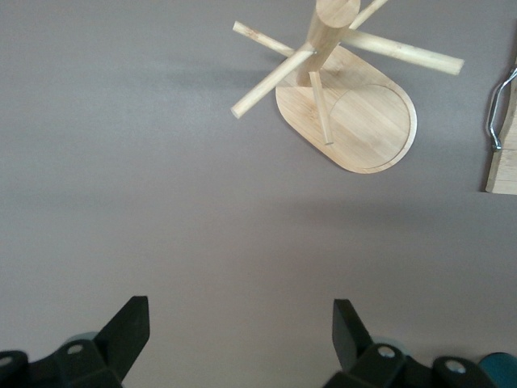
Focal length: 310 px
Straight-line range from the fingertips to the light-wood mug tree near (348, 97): 38 centimeters.
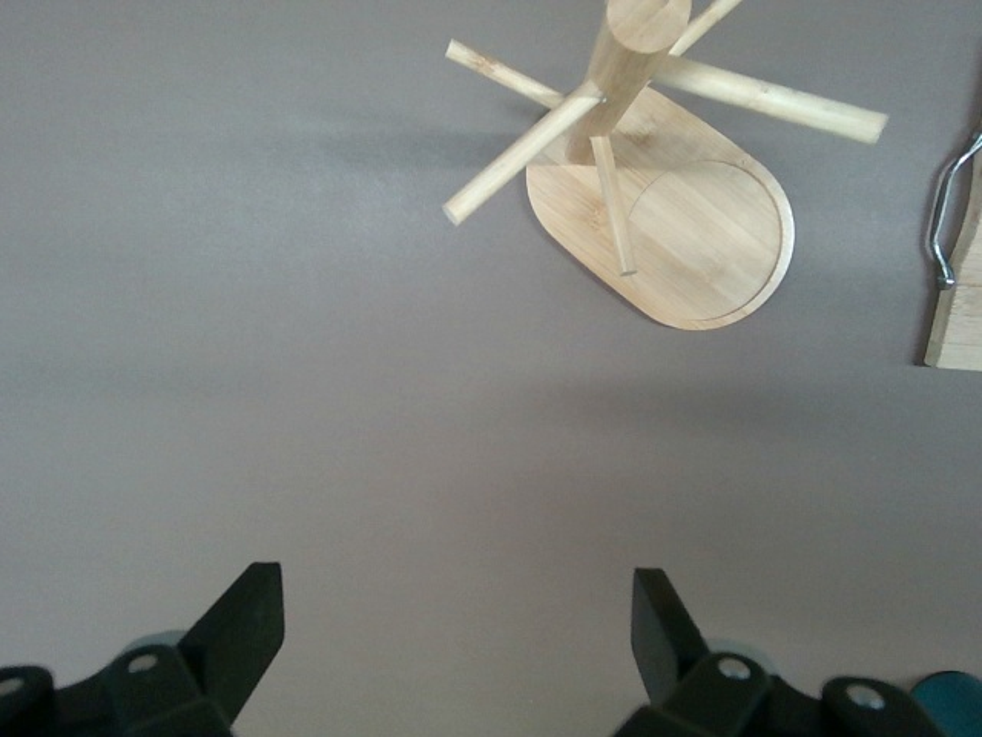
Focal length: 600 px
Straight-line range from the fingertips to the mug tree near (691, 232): 37 centimeters.
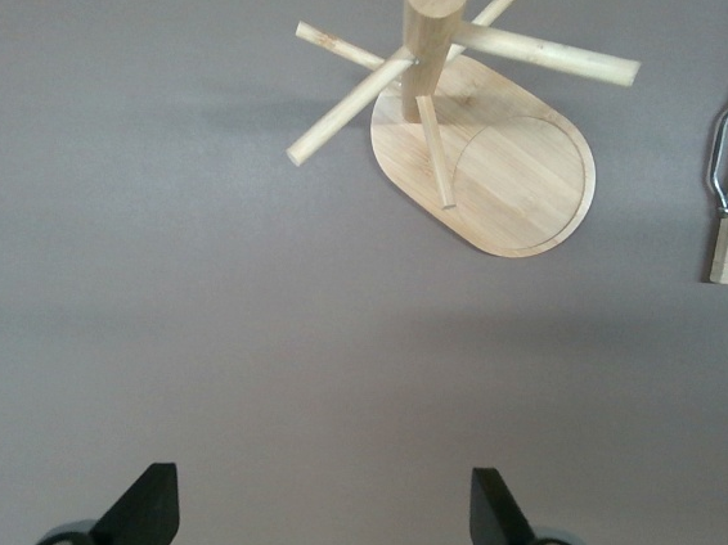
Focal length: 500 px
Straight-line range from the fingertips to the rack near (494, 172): 38 centimeters.
